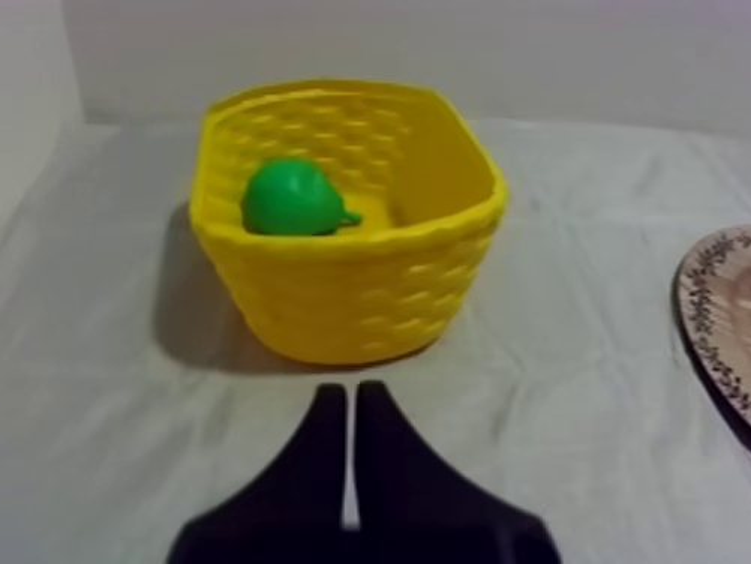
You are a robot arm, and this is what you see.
i wonder if the yellow basket is wider than 100 mm
True or false?
Answer: true
the pear vs the yellow basket, which is further away
Answer: the pear
